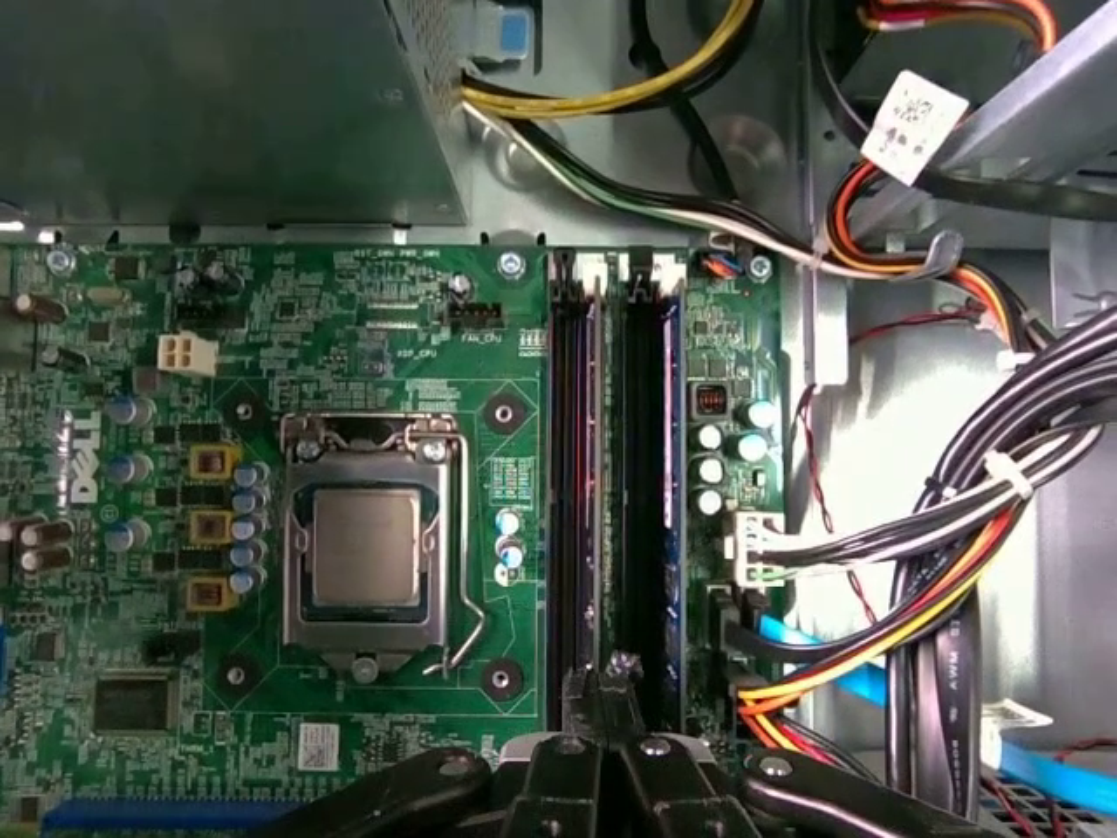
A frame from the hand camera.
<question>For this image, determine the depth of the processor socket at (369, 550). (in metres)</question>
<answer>The camera is 0.192m from the processor socket at (369, 550).</answer>
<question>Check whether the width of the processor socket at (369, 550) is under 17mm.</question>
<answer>No</answer>
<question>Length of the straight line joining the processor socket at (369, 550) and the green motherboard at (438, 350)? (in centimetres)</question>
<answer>It comes to 6.0cm.</answer>
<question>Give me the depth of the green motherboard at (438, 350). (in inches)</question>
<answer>Around 7.9in.</answer>
